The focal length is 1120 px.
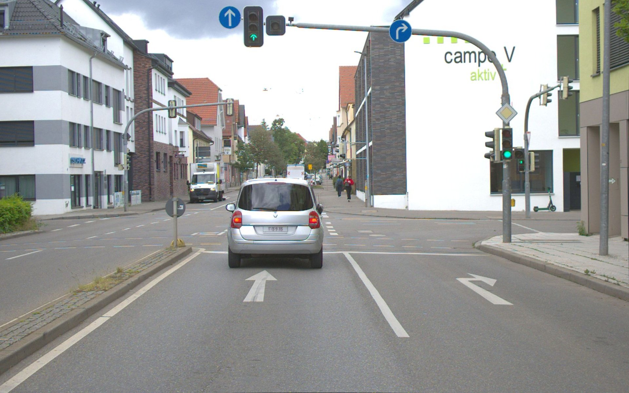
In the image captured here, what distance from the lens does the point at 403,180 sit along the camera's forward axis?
192 ft

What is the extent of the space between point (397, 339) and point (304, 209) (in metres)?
8.25

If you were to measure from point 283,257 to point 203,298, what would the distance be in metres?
4.92

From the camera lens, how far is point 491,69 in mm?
58282

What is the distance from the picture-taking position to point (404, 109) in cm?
5869

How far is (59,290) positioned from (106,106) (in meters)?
52.4

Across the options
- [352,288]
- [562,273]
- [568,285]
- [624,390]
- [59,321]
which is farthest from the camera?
[562,273]

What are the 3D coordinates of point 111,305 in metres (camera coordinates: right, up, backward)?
(-2.34, -1.31, -13.10)

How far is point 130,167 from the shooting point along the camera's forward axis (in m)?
73.8

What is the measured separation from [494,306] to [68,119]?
46.6m

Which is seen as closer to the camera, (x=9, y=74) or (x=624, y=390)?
(x=624, y=390)

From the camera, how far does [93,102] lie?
6267 centimetres

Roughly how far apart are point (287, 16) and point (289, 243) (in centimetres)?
1165

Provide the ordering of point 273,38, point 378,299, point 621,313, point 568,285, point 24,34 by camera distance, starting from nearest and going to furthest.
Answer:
point 621,313, point 378,299, point 568,285, point 273,38, point 24,34

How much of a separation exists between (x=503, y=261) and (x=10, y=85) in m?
41.3

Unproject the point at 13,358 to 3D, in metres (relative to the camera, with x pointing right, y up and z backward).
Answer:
(-2.34, -1.29, -8.79)

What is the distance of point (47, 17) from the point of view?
192 feet

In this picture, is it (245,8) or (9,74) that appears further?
(9,74)

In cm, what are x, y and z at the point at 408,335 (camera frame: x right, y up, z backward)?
(94, -139, -1100)

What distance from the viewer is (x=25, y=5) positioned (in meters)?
58.8

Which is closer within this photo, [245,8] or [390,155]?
[245,8]

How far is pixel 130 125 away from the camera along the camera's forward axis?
74.3m

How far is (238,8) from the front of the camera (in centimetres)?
2920
